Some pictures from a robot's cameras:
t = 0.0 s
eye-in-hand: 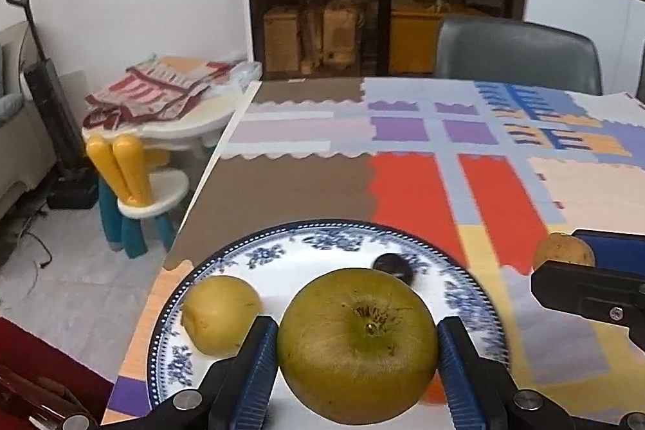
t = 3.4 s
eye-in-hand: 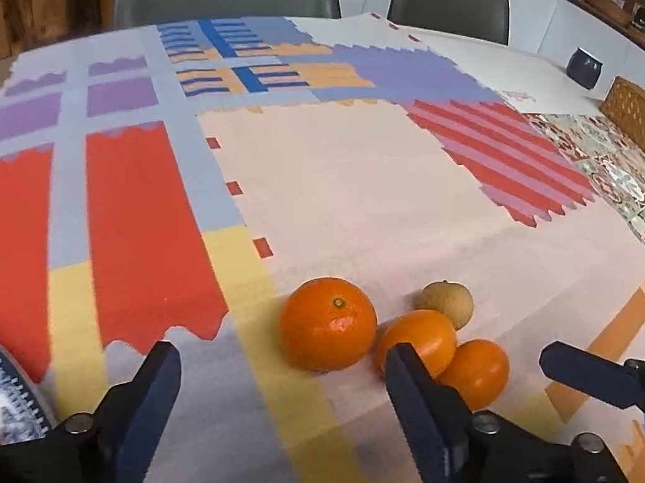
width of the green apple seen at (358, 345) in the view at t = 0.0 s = 4.7 cm
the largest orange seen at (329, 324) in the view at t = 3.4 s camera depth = 14.4 cm
